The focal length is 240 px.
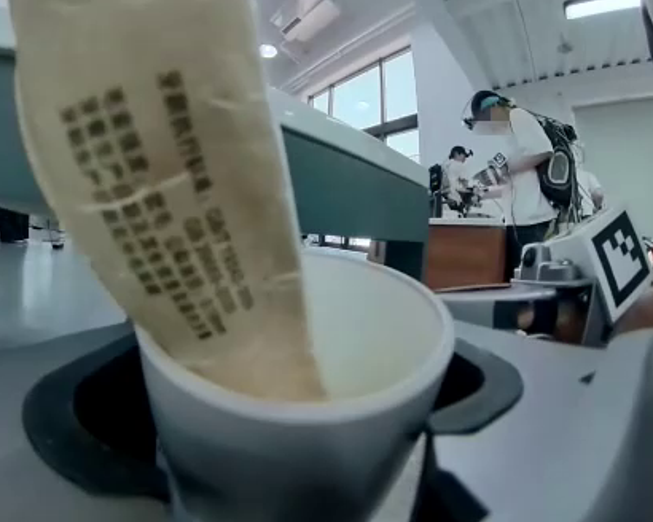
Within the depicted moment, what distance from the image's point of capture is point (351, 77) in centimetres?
491.6

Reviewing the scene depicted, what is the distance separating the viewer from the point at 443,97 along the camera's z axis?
3.209m

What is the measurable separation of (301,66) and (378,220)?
7.040 metres

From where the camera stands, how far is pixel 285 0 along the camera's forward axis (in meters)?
3.119

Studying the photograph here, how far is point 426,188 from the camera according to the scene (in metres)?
0.342

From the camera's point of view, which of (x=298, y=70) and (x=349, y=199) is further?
(x=298, y=70)

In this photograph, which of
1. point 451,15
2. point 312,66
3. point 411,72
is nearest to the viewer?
point 451,15

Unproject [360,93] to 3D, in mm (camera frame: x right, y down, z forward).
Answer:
(943, -3892, 4798)

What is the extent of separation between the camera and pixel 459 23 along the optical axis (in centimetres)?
146.7

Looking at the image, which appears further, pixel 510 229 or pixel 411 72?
pixel 411 72

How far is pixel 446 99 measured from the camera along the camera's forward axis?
3184 millimetres

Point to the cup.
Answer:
[297,419]

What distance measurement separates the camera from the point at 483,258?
2.934 ft

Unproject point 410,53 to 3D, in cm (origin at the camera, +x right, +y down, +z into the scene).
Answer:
(194.1, -415.0, 376.2)

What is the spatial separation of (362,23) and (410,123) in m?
2.671

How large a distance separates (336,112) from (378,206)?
6.318m

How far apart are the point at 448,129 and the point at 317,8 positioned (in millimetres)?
3866

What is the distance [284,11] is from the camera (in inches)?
134.06

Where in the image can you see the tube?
[161,113]
